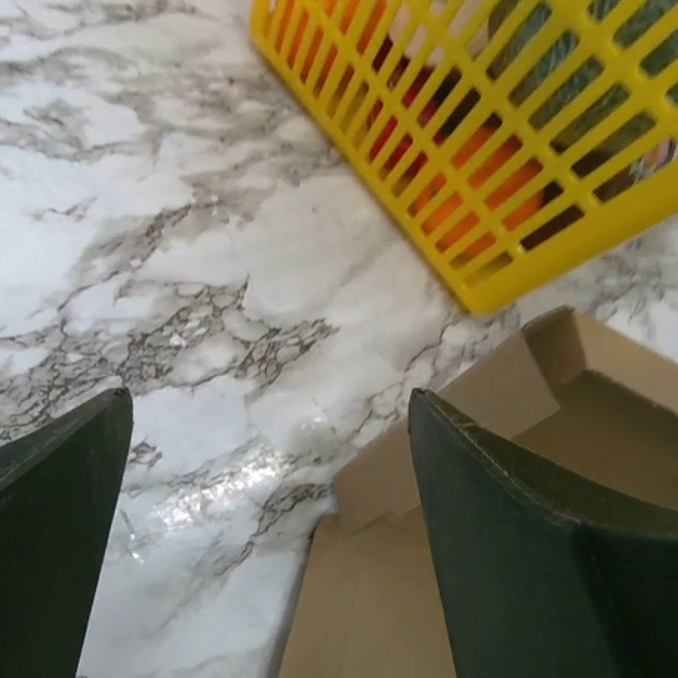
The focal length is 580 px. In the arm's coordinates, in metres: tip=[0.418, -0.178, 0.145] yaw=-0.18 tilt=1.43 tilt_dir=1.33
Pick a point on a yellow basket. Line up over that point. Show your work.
Yellow basket: pixel (527, 114)
Where the gripper would land: (171, 512)
Offset right in the image ≈ 0.123 m
Offset up in the image ≈ 0.162 m
Image right, in the arm's axes = (cos(yaw), sin(yaw)) = (cos(-0.18), sin(-0.18)) = (0.984, -0.179)
Image up, in the arm's axes = (-sin(yaw), cos(yaw)) = (0.179, 0.984)
Move = offset right * image right + offset up * image up = 0.123 * (0.984, -0.179) + 0.162 * (0.179, 0.984) = (0.150, 0.137) m
Target = tip + move = (0.418, -0.178) + (0.150, 0.137) = (0.568, -0.041) m
Length of the move = sqrt(0.150^2 + 0.137^2) = 0.203 m
Already lined up (within 0.02 m)? 0.203 >= 0.02, so no
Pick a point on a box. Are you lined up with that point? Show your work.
Box: pixel (662, 434)
Where the gripper would land: (171, 512)
Offset right in the image ≈ 0.167 m
Offset up in the image ≈ 0.018 m
Image right, in the arm's axes = (cos(yaw), sin(yaw)) = (cos(-0.18), sin(-0.18)) = (0.984, -0.179)
Image up, in the arm's axes = (-sin(yaw), cos(yaw)) = (0.179, 0.984)
Move = offset right * image right + offset up * image up = 0.167 * (0.984, -0.179) + 0.018 * (0.179, 0.984) = (0.168, -0.012) m
Target = tip + move = (0.418, -0.178) + (0.168, -0.012) = (0.586, -0.190) m
Length of the move = sqrt(0.168^2 + (-0.012)^2) = 0.168 m
Lined up (within 0.02 m)? 0.168 >= 0.02, so no
